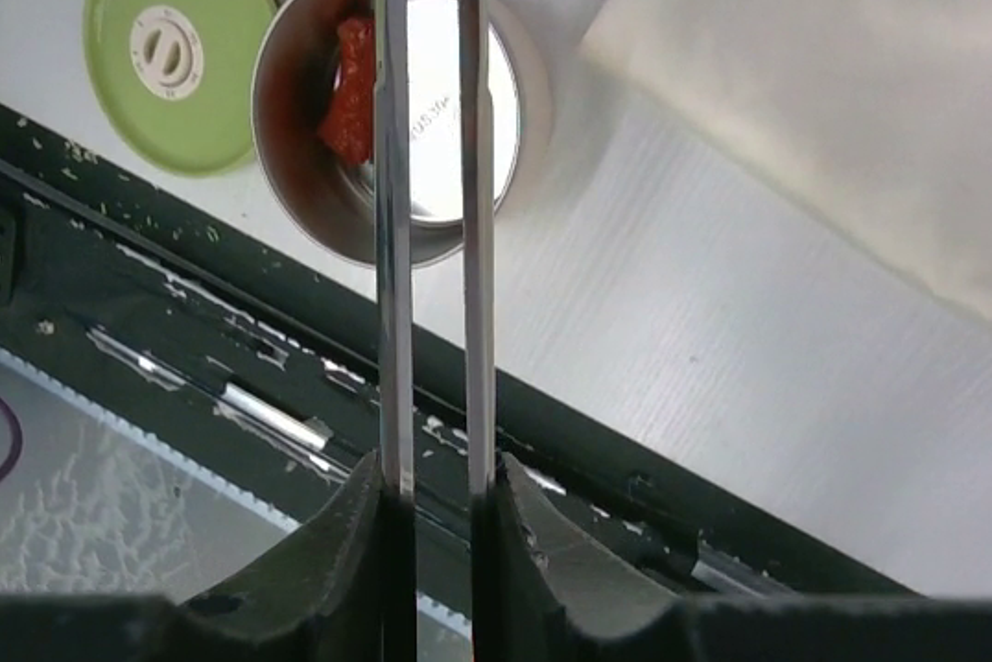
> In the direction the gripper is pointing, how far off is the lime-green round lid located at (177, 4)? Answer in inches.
10.8 in
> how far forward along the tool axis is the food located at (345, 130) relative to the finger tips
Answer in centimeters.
20.9 cm
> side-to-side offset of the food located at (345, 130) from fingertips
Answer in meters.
left: 0.044 m
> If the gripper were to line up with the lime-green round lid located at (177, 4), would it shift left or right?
left
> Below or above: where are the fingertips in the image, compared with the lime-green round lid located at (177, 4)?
below
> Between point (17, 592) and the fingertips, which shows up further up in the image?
the fingertips
